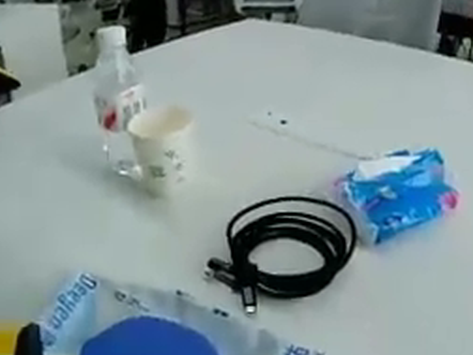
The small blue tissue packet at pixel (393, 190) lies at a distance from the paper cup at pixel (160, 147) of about 24.7 cm.
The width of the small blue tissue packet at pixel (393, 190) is 8.1 cm.
